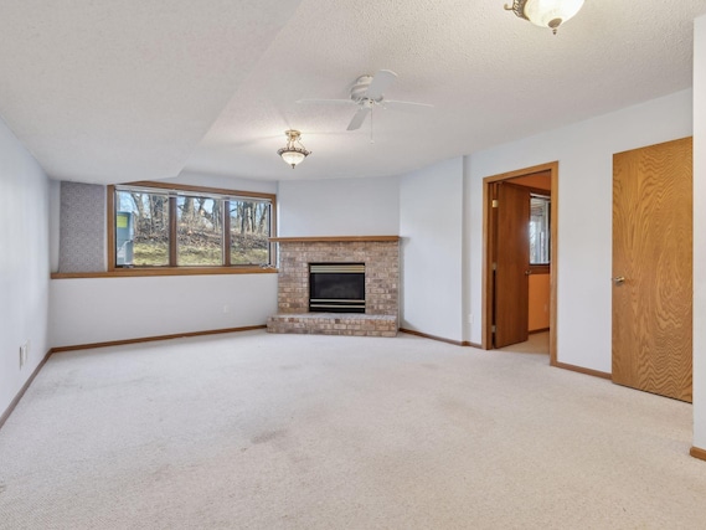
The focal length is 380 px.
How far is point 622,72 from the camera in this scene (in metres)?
2.64

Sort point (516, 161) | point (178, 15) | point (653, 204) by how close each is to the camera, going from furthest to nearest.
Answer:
point (516, 161)
point (653, 204)
point (178, 15)

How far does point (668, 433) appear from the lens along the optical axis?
92.6 inches

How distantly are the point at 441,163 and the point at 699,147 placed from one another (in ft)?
10.5

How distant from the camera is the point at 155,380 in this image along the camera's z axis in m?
3.45

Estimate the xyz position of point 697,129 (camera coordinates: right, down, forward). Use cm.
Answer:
(189, -74, 207)

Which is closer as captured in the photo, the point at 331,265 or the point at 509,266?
the point at 509,266

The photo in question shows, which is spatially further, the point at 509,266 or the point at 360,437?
the point at 509,266

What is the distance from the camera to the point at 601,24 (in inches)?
82.6

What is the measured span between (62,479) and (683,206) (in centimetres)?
439

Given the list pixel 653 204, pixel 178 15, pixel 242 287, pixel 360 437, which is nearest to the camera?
pixel 178 15

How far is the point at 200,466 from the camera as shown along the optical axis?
6.61ft

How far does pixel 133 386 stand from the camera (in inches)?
129

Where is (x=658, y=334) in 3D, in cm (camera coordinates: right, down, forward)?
(245, 56, 303)

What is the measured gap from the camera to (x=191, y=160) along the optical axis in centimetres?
486

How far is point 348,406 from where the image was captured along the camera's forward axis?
2799 millimetres

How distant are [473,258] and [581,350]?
5.18 feet

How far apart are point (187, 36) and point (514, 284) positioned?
4493 millimetres

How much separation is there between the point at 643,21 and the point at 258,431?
3.27 meters

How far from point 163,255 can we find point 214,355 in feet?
6.52

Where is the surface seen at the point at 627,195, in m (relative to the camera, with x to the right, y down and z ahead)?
(2.37, -0.60, 3.26)

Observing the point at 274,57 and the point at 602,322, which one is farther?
the point at 602,322

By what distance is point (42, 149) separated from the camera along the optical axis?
328cm
